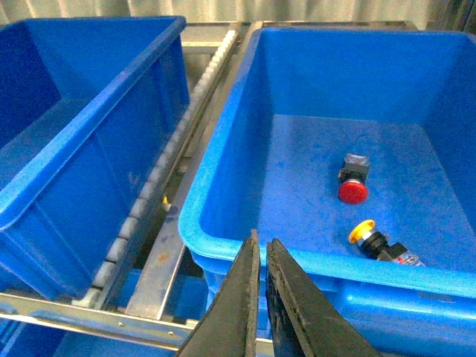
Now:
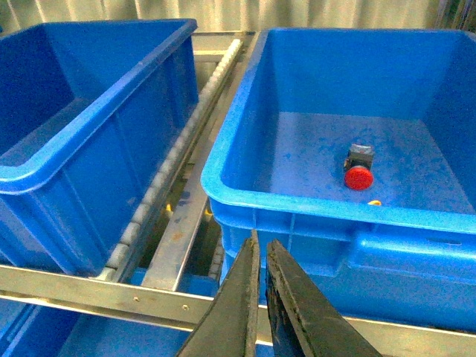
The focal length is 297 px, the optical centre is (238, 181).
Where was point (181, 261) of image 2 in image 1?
[166, 286]
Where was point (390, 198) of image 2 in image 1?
[385, 213]
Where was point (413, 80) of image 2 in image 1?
[412, 84]
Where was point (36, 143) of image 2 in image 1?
[20, 148]
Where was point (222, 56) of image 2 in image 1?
[216, 48]
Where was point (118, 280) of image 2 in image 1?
[104, 302]
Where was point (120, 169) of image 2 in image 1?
[102, 188]
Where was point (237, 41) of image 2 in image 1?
[232, 32]
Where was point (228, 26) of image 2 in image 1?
[223, 15]
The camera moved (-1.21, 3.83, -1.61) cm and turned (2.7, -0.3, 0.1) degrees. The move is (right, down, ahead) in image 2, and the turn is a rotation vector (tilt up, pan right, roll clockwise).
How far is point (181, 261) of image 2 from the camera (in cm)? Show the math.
Same point in image 1: (166, 286)
Lens distortion: small
Without the rotation = (166, 286) rotated by (-2.7, 0.3, -0.1) degrees = (167, 302)
Shift in y = 302 − 261 = 41 px
Pixels from centre = 302 − 181 = 121 px
Depth = (focal length × move down − pixels from centre × move ahead) ÷ shift = (297 × 3.83 − 121 × (-1.61)) ÷ 41 = (1137.51 − (-194.81)) ÷ 41 = 1332.32 ÷ 41 = 32.5 cm
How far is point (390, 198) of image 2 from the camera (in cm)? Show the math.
Same point in image 1: (385, 213)
Lens distortion: small
Without the rotation = (385, 213) rotated by (-2.7, 0.3, -0.1) degrees = (388, 227)
Shift in y = 227 − 198 = 29 px
Pixels from centre = 227 − 181 = 46 px
Depth = (focal length × move down − pixels from centre × move ahead) ÷ shift = (297 × 3.83 − 46 × (-1.61)) ÷ 29 = (1137.51 − (-74.06)) ÷ 29 = 1211.57 ÷ 29 = 41.8 cm
